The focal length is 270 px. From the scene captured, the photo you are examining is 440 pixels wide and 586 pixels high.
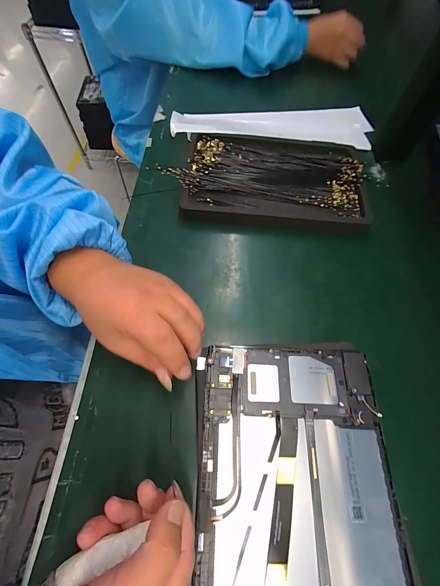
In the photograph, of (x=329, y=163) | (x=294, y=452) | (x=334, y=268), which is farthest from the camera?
(x=329, y=163)

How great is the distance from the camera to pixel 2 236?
189 mm

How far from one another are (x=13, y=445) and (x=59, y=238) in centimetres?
15.4

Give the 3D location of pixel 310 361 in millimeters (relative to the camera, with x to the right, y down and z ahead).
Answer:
(84, 64, 257)

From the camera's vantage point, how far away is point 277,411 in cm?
23.6

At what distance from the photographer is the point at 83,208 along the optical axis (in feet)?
0.712

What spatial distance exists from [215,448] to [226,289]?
0.162 meters

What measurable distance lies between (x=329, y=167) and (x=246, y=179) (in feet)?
0.383

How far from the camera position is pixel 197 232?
0.346 meters

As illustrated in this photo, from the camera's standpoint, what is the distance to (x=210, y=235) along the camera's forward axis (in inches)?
13.60

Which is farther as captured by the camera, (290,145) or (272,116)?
(272,116)

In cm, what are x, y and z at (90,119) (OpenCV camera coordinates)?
(-59.8, -80.0, 126.9)

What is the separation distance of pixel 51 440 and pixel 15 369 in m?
0.085

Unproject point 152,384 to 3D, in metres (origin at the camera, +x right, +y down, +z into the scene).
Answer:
(-0.065, 0.088, 0.266)

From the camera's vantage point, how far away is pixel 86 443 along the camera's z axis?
0.243m

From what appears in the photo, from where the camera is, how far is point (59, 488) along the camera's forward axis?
8.94 inches

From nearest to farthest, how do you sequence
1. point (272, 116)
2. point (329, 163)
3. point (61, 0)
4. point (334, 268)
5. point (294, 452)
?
point (294, 452)
point (334, 268)
point (329, 163)
point (272, 116)
point (61, 0)

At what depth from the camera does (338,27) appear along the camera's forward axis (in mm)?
451

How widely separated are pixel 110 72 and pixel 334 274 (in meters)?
0.725

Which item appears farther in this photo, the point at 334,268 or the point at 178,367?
the point at 334,268

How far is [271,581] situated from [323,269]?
0.280 metres

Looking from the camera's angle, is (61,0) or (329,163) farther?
(61,0)

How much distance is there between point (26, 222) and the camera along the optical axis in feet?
0.662
